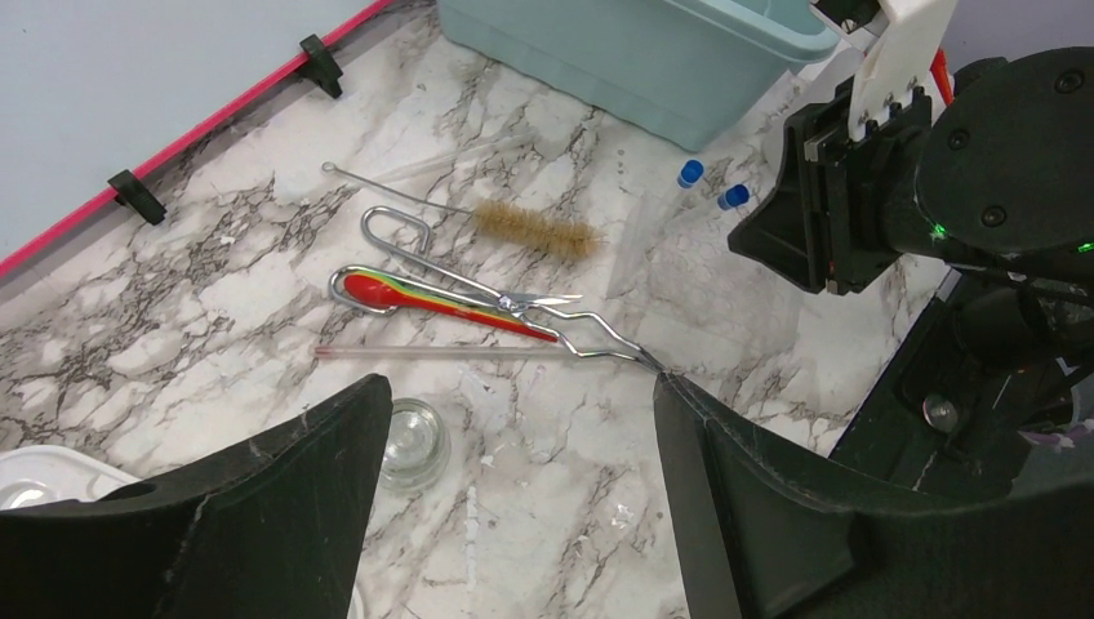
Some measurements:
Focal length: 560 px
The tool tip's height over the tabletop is nine inches.
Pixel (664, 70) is three inches above the tabletop.
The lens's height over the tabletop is fourteen inches.
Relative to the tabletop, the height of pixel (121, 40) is three inches.
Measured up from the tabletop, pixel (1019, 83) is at ten inches.
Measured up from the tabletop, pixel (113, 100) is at two inches.
